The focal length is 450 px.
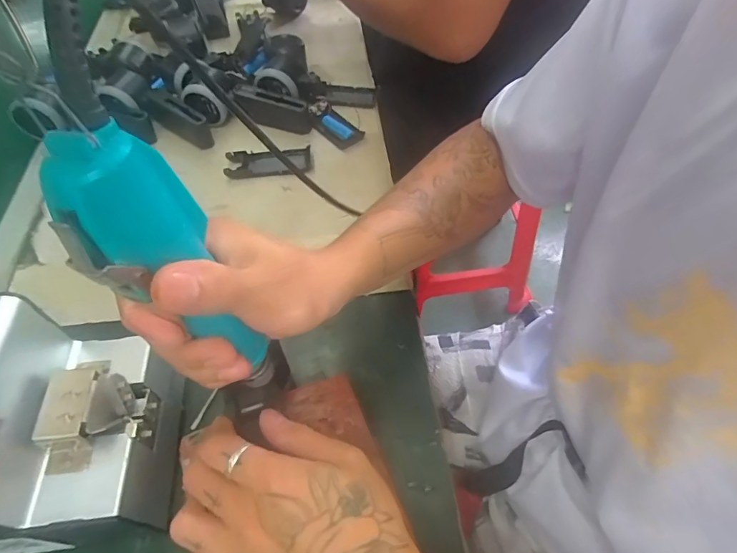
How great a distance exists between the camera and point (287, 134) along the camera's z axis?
0.576 metres

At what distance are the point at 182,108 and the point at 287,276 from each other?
17.17 inches

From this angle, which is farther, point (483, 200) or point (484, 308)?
point (484, 308)

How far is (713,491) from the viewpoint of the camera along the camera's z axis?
24.1cm

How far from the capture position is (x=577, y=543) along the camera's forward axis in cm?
38.5

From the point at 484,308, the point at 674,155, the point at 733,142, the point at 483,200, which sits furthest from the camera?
the point at 484,308

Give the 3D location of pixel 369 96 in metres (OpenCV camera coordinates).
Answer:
(0.001, -0.256, 0.629)

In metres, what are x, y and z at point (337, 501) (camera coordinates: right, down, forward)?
(-0.017, 0.126, 0.253)

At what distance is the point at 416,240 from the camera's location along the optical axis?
13.42 inches

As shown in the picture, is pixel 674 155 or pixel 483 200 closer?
pixel 674 155

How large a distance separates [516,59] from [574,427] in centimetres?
66.3

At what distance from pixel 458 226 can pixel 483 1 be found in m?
0.277

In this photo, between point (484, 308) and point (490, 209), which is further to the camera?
point (484, 308)

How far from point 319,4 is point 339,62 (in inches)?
7.28

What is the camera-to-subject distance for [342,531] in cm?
24.7

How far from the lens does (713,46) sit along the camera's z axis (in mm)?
210

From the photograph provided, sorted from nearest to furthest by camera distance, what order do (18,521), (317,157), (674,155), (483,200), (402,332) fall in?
(674,155), (18,521), (483,200), (402,332), (317,157)

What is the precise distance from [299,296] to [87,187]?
0.118 meters

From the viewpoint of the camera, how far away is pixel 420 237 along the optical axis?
0.343m

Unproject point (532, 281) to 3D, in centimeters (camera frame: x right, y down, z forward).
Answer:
(50.0, 1.4, 135.1)

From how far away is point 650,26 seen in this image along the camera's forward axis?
24.1 centimetres

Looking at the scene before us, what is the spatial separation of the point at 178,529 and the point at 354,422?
12.7 centimetres

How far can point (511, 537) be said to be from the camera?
47.9cm
